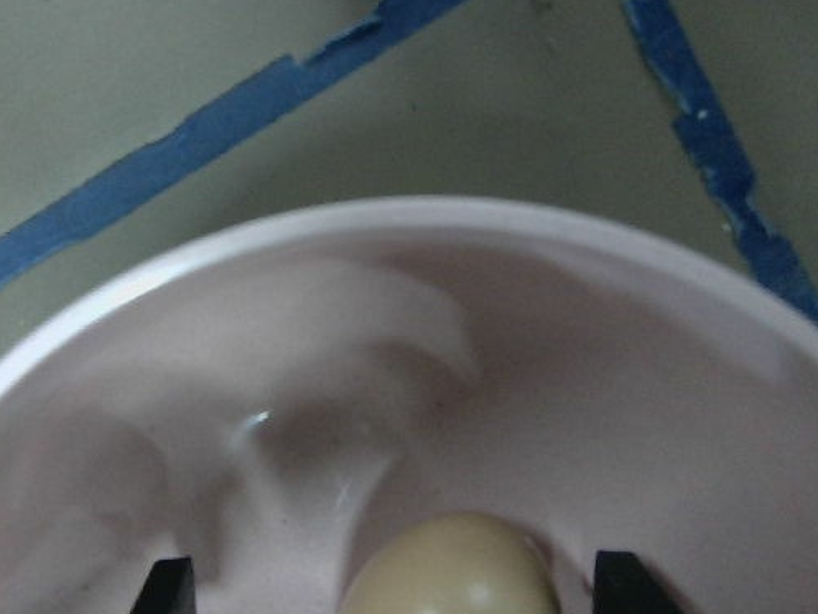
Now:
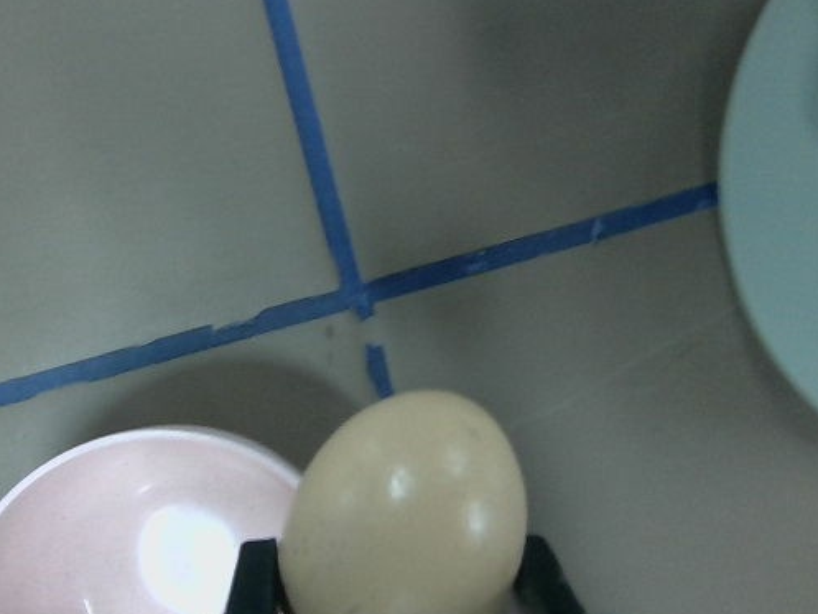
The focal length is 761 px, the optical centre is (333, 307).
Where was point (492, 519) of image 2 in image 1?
moved
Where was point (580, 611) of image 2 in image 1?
on the gripper
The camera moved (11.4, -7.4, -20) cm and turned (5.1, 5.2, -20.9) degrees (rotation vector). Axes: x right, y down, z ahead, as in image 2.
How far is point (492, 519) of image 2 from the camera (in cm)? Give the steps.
Match in image 1: it moved, so can't triangulate
Estimated depth ≈ 14.4 cm
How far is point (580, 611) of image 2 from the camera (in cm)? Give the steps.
Match in image 1: it moves with the camera, so can't triangulate
Estimated depth ≈ 12.7 cm
